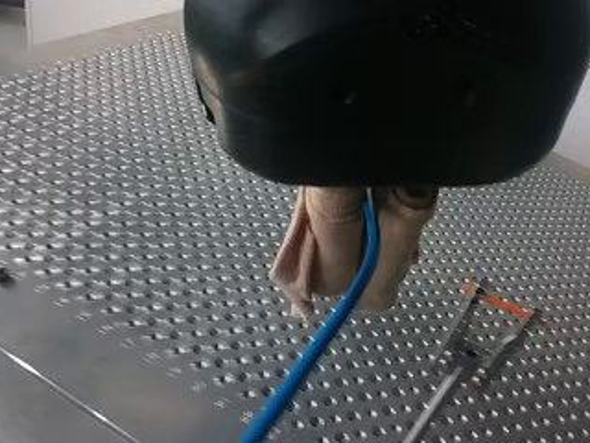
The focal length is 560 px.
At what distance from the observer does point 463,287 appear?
1.747ft

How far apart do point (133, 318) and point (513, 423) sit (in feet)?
0.970

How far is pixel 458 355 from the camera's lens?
0.300 metres

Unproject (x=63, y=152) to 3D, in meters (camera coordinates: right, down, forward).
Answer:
(-0.221, -0.066, 0.556)

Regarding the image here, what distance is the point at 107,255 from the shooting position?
18.13 inches

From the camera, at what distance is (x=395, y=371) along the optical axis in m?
0.429

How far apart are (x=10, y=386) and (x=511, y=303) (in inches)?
16.60

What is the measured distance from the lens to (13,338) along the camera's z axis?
1.246 feet

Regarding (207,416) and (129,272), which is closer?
(207,416)

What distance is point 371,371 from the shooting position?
1.390ft

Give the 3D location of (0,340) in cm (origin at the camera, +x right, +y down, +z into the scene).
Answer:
(-19.2, 7.8, 37.7)

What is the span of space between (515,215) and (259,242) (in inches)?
13.16

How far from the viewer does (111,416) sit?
1.153ft

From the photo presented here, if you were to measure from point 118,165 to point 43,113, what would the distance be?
0.111 meters

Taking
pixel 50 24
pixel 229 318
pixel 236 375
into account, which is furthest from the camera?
pixel 50 24

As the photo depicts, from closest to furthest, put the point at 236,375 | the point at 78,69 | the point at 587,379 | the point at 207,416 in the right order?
the point at 207,416 < the point at 236,375 < the point at 587,379 < the point at 78,69

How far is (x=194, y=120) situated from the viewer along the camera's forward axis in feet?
2.170

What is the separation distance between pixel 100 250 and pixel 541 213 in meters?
0.514

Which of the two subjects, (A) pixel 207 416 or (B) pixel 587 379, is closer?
(A) pixel 207 416

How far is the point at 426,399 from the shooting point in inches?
16.29

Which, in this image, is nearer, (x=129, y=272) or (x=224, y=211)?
(x=129, y=272)

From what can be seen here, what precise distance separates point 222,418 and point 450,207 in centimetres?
38.8

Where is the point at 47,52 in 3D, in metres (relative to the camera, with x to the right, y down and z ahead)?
(-0.298, -0.203, 0.703)
